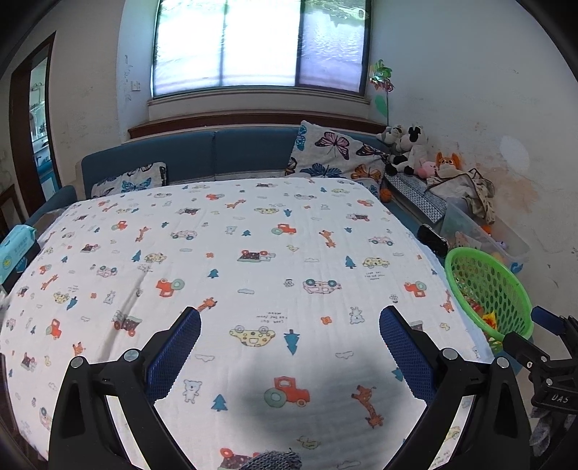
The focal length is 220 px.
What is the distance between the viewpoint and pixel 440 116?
0.967 metres

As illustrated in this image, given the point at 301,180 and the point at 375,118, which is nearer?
the point at 301,180

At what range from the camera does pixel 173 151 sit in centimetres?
112.9

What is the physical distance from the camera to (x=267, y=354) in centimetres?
22.1

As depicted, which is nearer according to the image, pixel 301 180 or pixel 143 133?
pixel 301 180

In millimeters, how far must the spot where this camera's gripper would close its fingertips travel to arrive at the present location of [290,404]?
127

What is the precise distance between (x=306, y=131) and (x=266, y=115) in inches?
16.57

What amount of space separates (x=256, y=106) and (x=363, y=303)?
75.34 inches

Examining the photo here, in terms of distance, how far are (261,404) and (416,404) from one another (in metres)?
0.166

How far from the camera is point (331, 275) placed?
1.061 ft

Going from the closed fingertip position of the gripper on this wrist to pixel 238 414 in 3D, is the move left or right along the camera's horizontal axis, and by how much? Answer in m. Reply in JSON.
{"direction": "left", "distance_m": 0.047}

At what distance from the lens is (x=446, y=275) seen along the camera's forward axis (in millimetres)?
328

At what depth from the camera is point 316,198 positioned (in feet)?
1.738

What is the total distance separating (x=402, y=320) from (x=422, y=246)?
1.253 ft

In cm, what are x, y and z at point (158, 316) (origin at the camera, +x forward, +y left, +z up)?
(24.1, 16.8, -9.0)

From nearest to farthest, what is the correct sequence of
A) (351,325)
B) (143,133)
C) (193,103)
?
(351,325) → (143,133) → (193,103)

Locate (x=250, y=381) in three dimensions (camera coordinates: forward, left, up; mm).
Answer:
(194, 39, -137)

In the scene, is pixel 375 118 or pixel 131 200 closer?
pixel 131 200

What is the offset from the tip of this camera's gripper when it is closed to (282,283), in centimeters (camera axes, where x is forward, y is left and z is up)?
(17.5, 0.8, -1.6)

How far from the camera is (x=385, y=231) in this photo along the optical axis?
0.433 meters

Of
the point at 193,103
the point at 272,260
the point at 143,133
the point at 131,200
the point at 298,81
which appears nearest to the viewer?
the point at 272,260

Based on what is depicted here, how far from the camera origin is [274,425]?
6.20 inches

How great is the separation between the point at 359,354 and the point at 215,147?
1287 millimetres

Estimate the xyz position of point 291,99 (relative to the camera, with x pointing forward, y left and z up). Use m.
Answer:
(1.658, -0.026, 1.288)

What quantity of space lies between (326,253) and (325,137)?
1031 millimetres

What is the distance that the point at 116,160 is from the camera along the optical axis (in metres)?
1.052

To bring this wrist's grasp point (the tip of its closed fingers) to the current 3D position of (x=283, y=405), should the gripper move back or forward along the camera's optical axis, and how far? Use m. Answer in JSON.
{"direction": "forward", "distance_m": 0.045}
